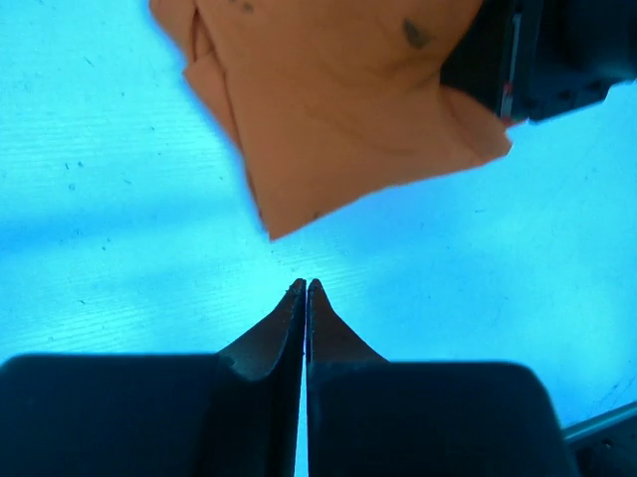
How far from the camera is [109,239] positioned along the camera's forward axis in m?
0.27

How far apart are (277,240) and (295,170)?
0.188 feet

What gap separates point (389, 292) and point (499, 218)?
0.13 meters

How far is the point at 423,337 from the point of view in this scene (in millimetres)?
364

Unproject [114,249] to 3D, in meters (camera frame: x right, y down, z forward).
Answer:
(-0.147, 0.006, 0.270)

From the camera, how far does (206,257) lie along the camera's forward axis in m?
0.29

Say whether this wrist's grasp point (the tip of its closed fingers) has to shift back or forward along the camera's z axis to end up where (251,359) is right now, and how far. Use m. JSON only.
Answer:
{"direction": "back", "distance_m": 0.071}

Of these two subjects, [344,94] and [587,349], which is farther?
[587,349]

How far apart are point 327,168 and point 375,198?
0.06 metres

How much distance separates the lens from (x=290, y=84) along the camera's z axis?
275mm

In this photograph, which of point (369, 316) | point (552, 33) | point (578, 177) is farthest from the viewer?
point (578, 177)

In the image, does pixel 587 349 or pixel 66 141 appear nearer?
pixel 66 141

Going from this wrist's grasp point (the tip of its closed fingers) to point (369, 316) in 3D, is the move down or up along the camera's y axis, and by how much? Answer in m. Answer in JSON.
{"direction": "down", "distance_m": 0.042}

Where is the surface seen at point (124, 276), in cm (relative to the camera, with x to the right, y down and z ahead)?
(-14.3, 2.5, 27.5)

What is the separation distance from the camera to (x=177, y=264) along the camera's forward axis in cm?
28.4

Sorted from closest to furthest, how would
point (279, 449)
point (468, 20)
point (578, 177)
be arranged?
point (279, 449) → point (468, 20) → point (578, 177)

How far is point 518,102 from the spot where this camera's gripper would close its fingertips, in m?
0.14

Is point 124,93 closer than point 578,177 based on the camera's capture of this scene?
Yes

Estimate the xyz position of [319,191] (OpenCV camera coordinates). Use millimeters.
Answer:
(-4, -38, 297)

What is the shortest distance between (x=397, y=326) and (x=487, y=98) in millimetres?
207

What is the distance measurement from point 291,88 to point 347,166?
69 millimetres

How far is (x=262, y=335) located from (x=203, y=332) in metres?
0.23

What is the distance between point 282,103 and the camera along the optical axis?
27.6 cm

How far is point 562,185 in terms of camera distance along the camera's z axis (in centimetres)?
39.1

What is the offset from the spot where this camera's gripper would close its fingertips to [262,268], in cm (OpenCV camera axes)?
(-4.1, -0.3, 15.7)

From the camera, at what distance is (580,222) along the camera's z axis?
40.7 cm

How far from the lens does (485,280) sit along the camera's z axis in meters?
0.38
